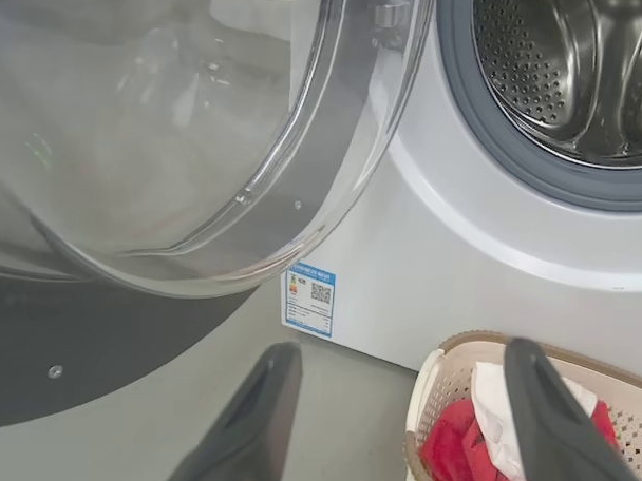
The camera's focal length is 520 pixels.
| the small blue label depth (from camera) | 24.8 inches. |
| the small blue label aperture needed | 2.6 inches. |
